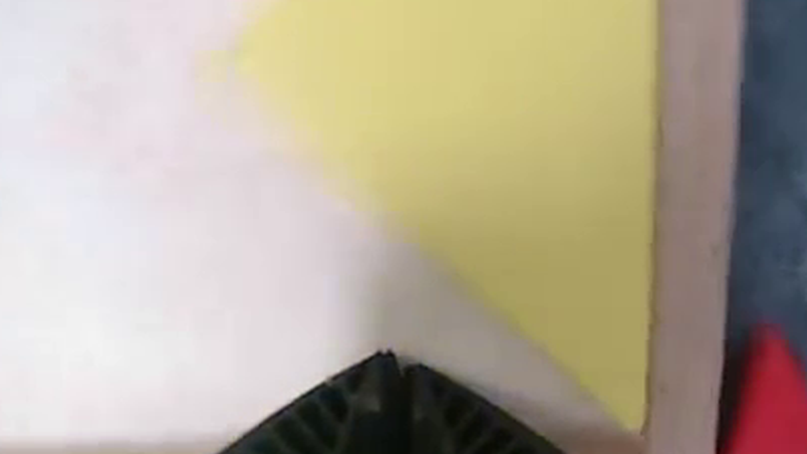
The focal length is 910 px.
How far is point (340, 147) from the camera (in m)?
0.11
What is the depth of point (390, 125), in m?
0.11
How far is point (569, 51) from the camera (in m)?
0.10
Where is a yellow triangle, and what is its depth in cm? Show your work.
Pixel: (492, 61)
Edges: (259, 89), (656, 95)
Apparent size = sqrt((656 - 259)^2 + (95 - 89)^2) = 397 px
Actual size ≈ 4.7 cm
Depth = focal length * actual size / apparent size = 910 * 4.7 / 397 = 10.8 cm
